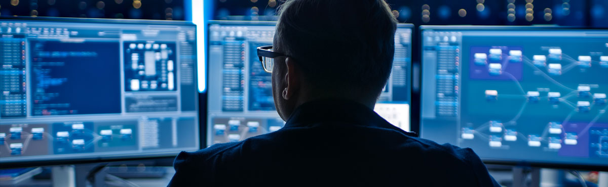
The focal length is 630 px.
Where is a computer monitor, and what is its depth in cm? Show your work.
Position in the image: (254, 85)
Edges: (210, 83), (409, 83)
Apparent span = 409 - 210 = 199 px
True span ~ 53.5 cm
Distance = focal length * true span / apparent span = 630 * 53.5 / 199 = 169.4 cm
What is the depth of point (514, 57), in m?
1.599
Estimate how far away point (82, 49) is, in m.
1.573
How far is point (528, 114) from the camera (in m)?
1.603
